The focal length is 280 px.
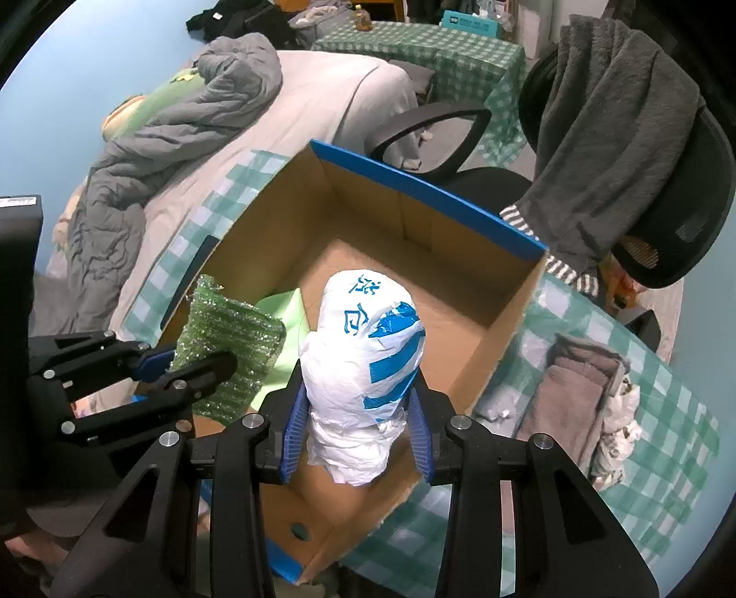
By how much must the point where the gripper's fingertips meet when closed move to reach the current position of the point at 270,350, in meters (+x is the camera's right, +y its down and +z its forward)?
(-0.054, -0.004, 0.039)

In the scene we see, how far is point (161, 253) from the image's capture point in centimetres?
75.7

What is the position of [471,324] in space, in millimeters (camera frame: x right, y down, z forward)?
(112, 25, 261)

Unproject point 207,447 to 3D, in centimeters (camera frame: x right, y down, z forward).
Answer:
(-4.4, 4.4, 6.7)

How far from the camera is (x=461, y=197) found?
1.797 feet

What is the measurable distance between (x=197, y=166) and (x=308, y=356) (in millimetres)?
1075

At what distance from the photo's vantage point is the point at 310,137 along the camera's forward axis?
768mm

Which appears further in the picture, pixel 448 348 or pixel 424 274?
pixel 424 274

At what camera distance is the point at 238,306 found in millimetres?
149

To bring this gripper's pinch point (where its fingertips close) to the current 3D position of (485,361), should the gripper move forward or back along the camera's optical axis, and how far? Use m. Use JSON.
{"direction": "forward", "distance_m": 0.051}

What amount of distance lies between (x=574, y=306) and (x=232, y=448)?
0.321 metres

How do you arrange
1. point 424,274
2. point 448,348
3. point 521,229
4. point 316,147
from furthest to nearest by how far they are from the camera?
point 521,229 > point 424,274 > point 448,348 > point 316,147

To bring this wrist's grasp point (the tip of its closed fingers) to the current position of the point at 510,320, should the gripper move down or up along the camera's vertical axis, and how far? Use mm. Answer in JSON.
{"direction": "up", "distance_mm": 21}

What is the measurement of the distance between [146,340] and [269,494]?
297mm

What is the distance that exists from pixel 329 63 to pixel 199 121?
0.586m

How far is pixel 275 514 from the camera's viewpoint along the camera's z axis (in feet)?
0.640

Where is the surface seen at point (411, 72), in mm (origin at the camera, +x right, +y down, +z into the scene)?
(264, -1075, 1023)

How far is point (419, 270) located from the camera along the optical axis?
11.36 inches

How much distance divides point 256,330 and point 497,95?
1392mm

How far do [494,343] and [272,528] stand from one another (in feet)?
0.773

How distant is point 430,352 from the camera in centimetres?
26.3

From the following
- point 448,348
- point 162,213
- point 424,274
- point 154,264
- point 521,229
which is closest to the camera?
point 448,348

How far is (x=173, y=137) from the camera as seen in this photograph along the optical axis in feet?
2.359

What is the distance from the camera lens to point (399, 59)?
1045 millimetres

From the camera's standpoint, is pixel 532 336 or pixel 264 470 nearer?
pixel 264 470

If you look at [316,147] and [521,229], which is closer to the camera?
[316,147]

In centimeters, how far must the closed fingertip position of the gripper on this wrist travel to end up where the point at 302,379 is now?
3.6
